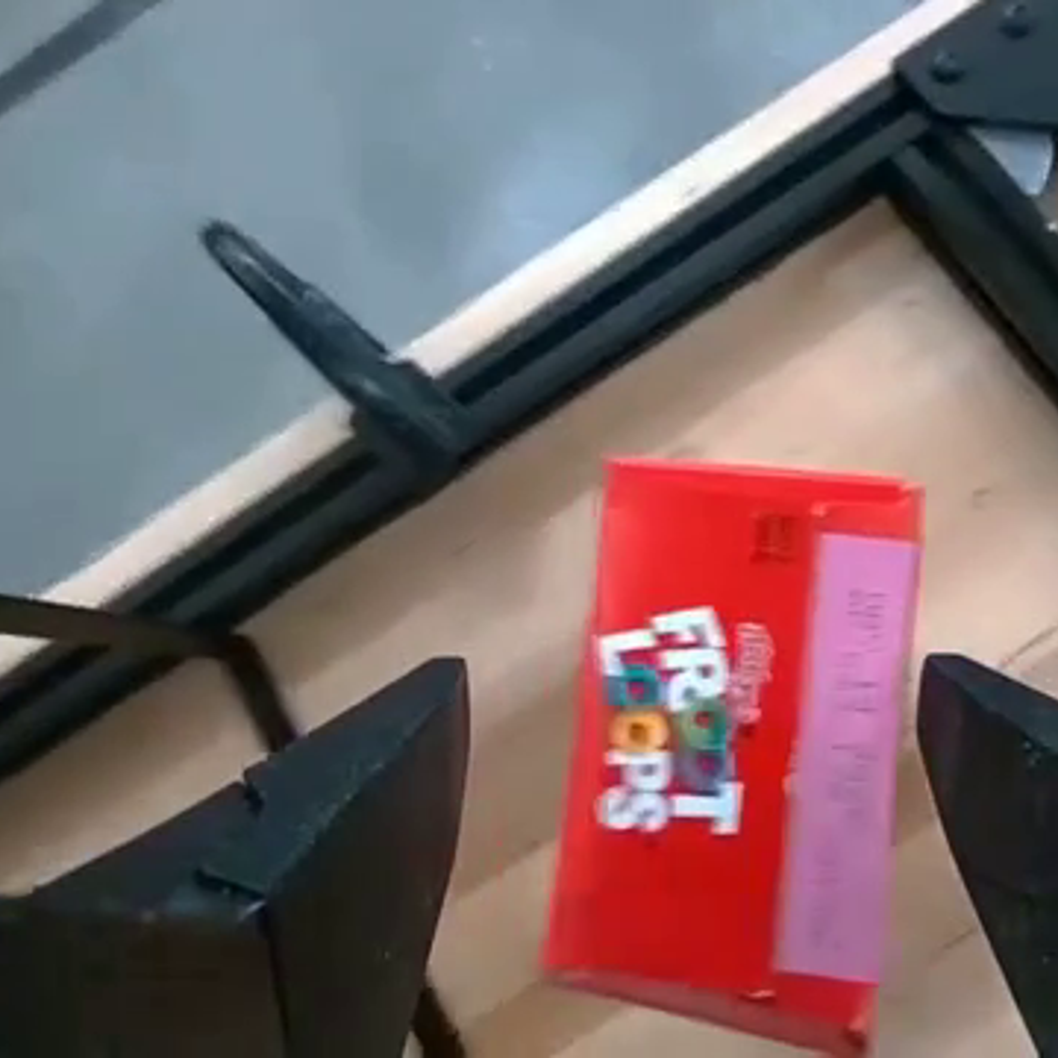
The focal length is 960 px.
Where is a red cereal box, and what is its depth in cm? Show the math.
Pixel: (724, 862)
Edge pixels: (576, 730), (894, 771)
Span in the image = √((894 - 576)² + (771 - 730)²) = 321 px
Real span ≈ 4.1 cm
Depth = focal length × real span / span in the image = 960 × 4.1 / 321 = 12.3 cm
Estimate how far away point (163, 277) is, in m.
1.214
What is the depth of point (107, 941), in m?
0.042
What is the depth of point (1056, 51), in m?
0.233
